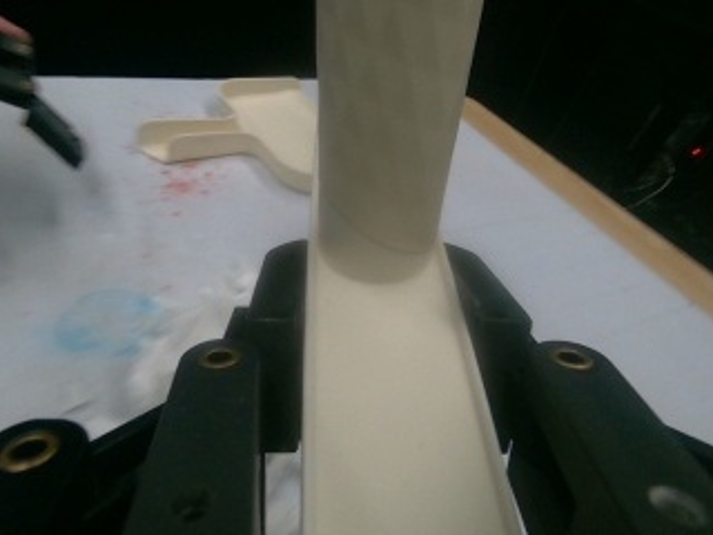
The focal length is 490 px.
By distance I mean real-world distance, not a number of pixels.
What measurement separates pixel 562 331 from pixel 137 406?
25.4cm

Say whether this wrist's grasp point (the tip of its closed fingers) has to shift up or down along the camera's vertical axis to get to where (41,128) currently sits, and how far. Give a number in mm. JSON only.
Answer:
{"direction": "up", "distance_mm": 86}

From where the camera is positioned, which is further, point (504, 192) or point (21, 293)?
point (504, 192)

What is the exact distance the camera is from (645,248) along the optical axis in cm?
44.6

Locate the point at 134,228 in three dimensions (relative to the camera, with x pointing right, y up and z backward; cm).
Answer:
(-13.9, 2.4, -29.5)

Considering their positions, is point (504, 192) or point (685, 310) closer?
point (685, 310)

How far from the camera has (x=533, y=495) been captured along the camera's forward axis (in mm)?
71

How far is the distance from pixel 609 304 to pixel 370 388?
12.78 inches

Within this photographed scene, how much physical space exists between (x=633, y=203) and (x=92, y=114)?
1773 millimetres

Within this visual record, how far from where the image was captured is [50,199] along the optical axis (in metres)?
0.297

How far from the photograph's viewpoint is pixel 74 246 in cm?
27.3

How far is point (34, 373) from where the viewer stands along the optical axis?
0.211 m

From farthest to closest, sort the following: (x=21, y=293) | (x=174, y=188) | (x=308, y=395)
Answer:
(x=174, y=188)
(x=21, y=293)
(x=308, y=395)

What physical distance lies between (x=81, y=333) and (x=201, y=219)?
11.1 centimetres

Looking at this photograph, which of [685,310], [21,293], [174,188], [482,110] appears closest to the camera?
[21,293]

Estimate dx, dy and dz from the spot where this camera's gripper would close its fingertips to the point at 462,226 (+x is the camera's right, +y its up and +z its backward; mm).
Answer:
(79, 41, -268)

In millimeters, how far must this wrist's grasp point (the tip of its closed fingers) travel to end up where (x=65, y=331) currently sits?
190

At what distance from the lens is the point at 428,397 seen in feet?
0.248

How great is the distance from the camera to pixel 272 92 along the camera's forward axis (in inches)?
18.66

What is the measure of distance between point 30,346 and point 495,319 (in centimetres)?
22.8

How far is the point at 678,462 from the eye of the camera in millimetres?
55

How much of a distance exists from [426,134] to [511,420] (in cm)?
4.8

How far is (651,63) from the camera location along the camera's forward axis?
134.6 cm

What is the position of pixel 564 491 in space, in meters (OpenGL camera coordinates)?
(0.026, -0.028, -0.063)

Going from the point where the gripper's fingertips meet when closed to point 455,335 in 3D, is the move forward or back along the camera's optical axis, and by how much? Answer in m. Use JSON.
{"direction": "back", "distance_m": 0.029}

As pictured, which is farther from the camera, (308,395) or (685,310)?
(685,310)

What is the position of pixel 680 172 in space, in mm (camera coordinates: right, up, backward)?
(1054, 308, -1631)
